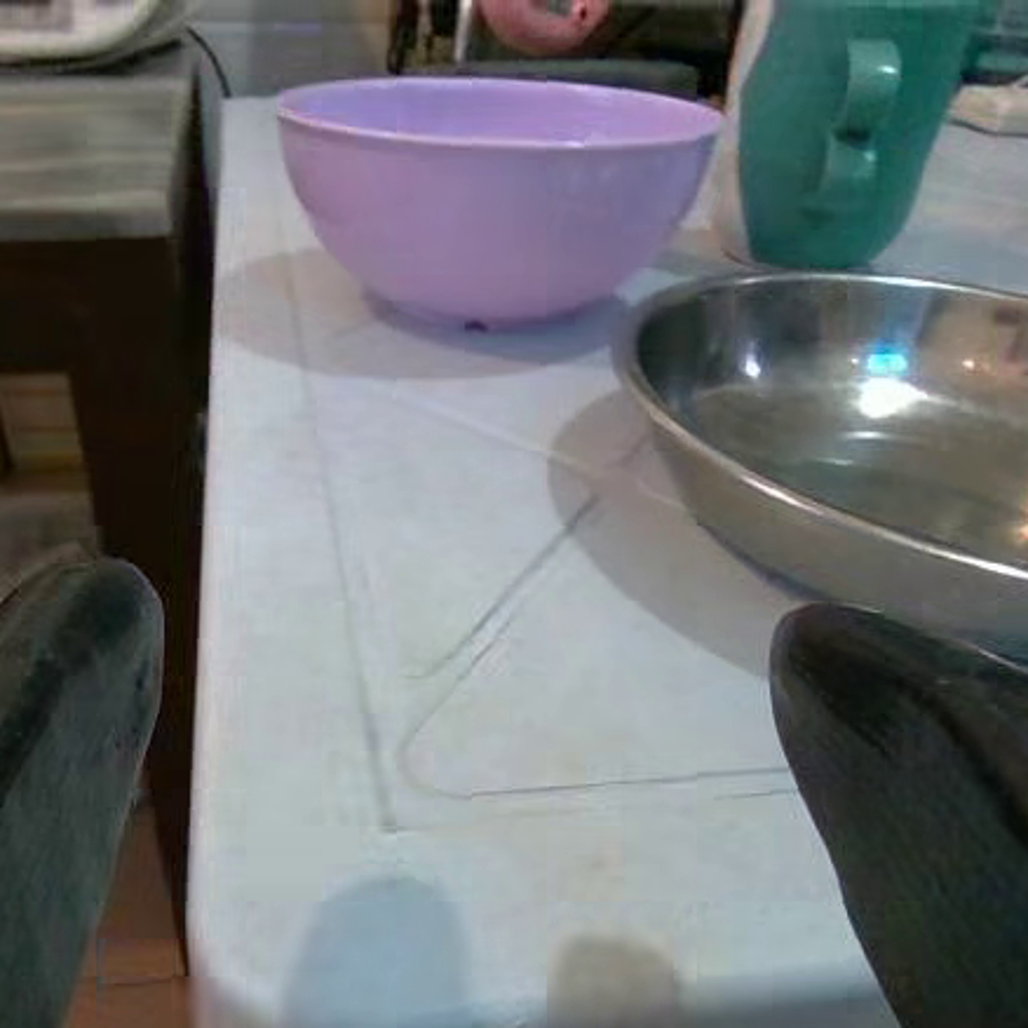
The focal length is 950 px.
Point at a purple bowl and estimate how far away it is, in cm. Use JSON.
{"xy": [494, 186], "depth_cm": 25.2}
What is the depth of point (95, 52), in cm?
71.7
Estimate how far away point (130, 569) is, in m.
0.10
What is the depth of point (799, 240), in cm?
35.3
